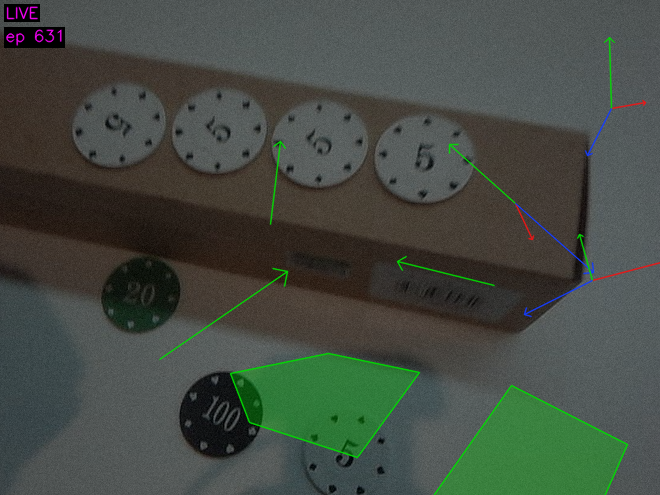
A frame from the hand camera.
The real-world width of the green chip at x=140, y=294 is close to 1.5 in.
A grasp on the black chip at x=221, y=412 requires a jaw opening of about 1.5 in.
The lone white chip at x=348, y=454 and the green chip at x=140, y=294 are 5.0 in apart.
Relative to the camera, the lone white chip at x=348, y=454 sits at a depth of 9.7 in.
